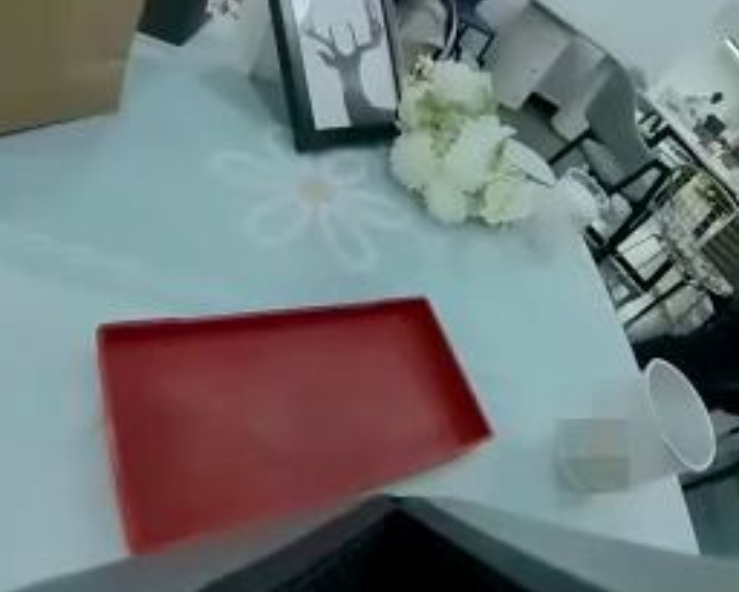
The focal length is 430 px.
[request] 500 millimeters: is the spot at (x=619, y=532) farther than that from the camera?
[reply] nope
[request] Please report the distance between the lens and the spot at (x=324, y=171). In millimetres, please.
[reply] 350 millimeters
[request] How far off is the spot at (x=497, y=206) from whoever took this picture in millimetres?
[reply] 376 millimeters
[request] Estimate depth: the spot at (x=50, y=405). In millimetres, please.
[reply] 168 millimeters
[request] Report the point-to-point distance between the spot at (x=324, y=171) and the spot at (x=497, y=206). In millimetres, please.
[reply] 157 millimeters
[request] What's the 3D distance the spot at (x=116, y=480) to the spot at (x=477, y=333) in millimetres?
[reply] 247 millimeters
